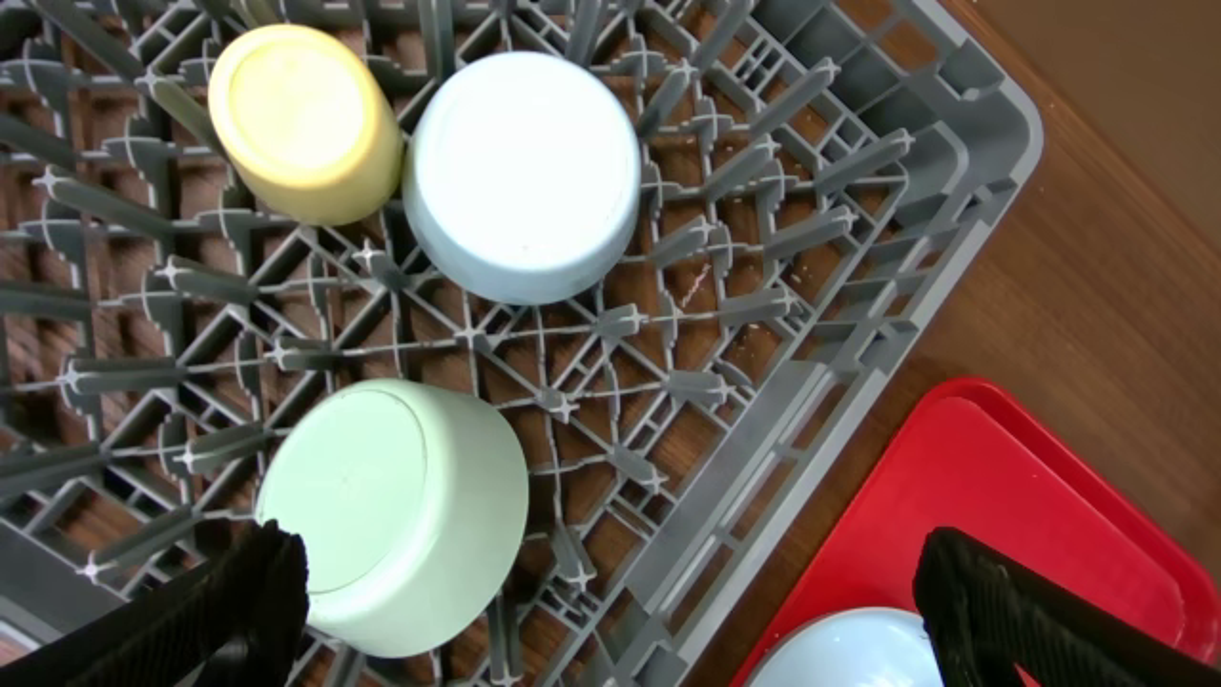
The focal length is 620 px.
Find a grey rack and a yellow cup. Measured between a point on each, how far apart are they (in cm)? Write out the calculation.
Grey rack: pixel (842, 132), depth ≈ 38.9 cm
Yellow cup: pixel (302, 117), depth ≈ 22.0 cm
Offset in the image plane ≈ 26.2 cm
Depth offset = 38.9 - 22.0 = 16.9 cm
Distance = √(offset in the image plane² + depth offset²) = √(26.2² + 16.9²) = 31.2 cm
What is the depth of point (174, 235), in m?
0.321
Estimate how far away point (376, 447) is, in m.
0.246
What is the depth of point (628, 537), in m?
0.362
